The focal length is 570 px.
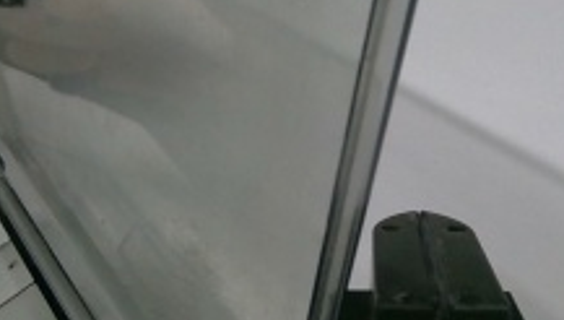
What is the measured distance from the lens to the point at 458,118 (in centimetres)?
21.4

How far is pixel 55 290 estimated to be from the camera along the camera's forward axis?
0.15 m

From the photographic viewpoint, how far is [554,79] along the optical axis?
21.4cm

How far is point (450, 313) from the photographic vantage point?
69 millimetres

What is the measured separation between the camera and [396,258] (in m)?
0.09

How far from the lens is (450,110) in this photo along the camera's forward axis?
0.717ft

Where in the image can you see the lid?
[188, 126]

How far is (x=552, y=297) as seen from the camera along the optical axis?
0.500ft

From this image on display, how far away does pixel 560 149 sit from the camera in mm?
189

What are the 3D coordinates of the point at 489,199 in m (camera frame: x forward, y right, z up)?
(0.183, 0.070, -0.013)

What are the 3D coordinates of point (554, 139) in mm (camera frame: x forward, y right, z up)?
(193, 98, 8)
